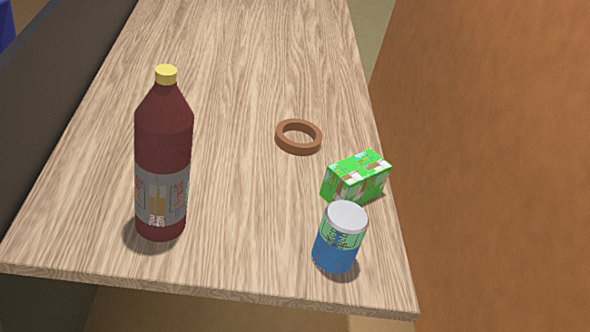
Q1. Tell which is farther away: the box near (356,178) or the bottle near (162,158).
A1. box

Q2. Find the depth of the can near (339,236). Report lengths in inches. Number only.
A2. 32

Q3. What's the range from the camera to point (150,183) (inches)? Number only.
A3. 30

